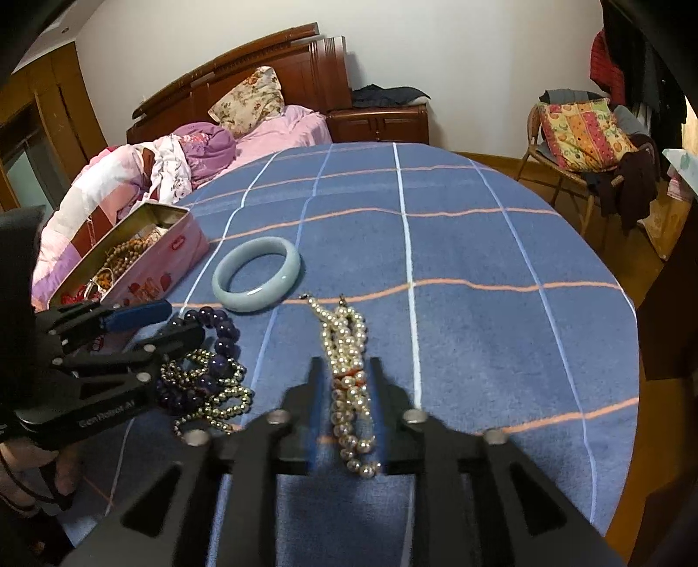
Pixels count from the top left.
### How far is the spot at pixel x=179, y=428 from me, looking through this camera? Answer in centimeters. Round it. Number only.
13

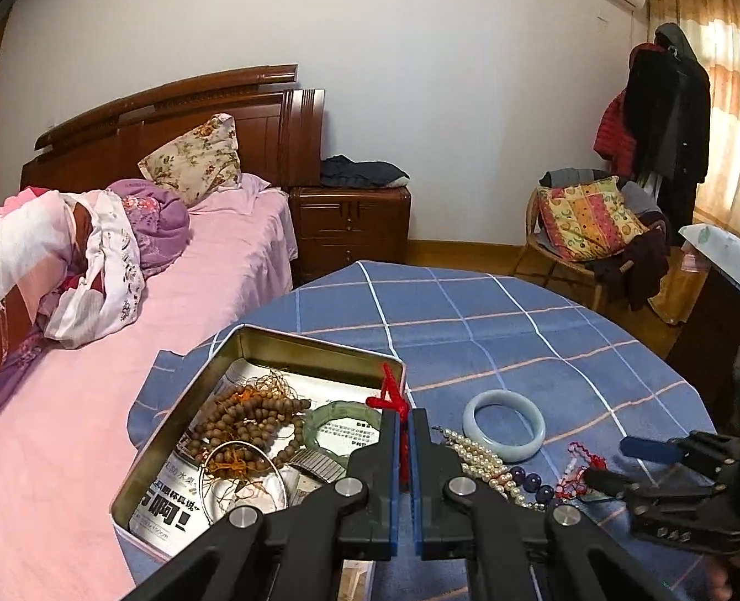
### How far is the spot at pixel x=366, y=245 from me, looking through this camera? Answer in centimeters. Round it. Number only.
155

